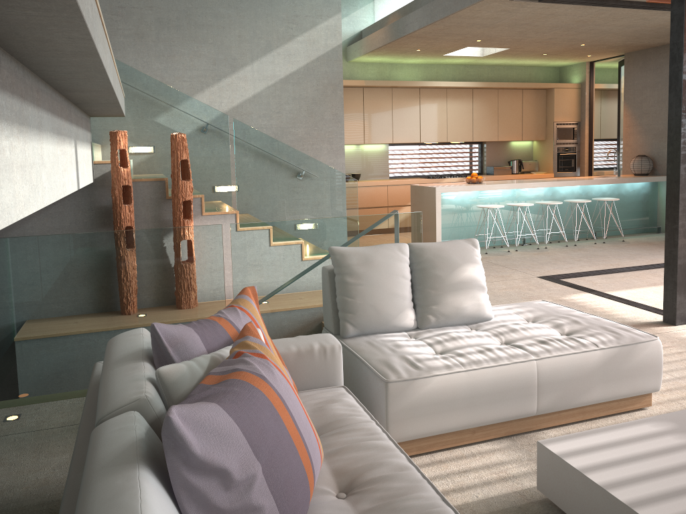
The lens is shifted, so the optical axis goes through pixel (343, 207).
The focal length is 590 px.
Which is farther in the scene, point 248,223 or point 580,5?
point 580,5

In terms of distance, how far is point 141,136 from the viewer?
5.50 meters

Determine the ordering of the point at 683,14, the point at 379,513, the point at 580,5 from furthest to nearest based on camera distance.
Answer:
the point at 580,5, the point at 683,14, the point at 379,513

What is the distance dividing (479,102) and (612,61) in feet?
8.76

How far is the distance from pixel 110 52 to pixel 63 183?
78 centimetres

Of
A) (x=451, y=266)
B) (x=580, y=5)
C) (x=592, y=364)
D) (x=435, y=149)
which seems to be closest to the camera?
(x=592, y=364)

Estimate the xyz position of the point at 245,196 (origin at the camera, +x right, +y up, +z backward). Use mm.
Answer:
(-963, 108, -5850)

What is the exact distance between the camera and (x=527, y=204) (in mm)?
8249

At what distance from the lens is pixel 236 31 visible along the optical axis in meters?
6.99

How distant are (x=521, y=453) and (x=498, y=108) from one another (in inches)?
348

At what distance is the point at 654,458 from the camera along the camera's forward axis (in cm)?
219

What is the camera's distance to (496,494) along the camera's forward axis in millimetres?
2416

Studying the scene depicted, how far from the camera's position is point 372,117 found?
10037mm

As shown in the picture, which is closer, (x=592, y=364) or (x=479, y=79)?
(x=592, y=364)

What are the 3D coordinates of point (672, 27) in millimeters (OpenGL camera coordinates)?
(2485, 1354, -4459)

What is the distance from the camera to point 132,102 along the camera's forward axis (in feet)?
17.9

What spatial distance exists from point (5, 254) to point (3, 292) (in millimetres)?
217

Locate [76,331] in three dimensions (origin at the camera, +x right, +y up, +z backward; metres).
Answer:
(-1.56, -0.73, -3.47)

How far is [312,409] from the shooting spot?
2.32 metres

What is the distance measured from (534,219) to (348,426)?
23.6ft

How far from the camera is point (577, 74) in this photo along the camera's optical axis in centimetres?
1115

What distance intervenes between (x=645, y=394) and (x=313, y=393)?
1856 mm

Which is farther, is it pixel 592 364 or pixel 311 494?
pixel 592 364
